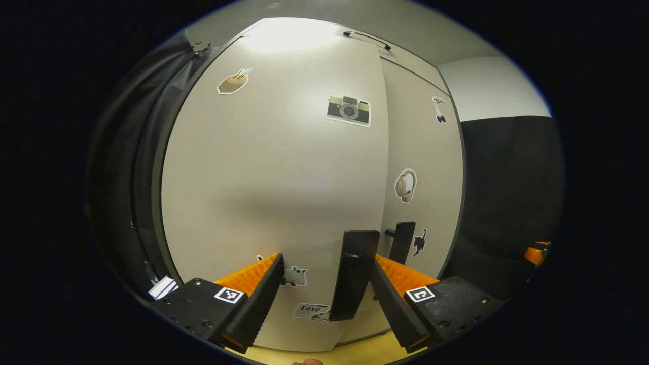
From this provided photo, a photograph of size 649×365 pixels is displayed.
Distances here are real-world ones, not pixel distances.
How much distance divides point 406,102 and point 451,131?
0.428ft

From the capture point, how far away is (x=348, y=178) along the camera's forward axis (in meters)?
0.148

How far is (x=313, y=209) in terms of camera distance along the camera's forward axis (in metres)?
0.141

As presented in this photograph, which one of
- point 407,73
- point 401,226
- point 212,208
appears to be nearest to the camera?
point 212,208

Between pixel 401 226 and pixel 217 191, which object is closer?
pixel 217 191

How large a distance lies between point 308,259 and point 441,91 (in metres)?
0.459

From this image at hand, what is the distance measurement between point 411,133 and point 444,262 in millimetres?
297

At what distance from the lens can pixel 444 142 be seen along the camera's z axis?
8.95 inches

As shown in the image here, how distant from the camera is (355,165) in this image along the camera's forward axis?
0.149 metres

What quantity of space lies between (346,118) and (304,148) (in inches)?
2.20

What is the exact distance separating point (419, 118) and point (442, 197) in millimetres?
157

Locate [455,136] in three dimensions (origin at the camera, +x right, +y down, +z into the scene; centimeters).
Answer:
(27.3, -11.6, 23.9)

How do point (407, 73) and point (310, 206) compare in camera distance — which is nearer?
point (310, 206)

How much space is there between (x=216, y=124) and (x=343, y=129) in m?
0.127

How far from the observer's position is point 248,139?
0.130 meters

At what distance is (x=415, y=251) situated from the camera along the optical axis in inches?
8.13

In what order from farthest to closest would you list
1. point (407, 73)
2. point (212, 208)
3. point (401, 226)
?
point (407, 73) → point (401, 226) → point (212, 208)

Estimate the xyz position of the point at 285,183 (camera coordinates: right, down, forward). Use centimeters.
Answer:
(-3.3, -0.2, 13.7)

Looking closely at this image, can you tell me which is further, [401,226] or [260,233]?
[401,226]

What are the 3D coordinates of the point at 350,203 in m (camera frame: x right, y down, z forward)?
(0.025, 0.019, 0.148)

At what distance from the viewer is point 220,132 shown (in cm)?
12.4

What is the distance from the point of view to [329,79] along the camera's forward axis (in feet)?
0.478

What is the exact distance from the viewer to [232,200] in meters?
0.127
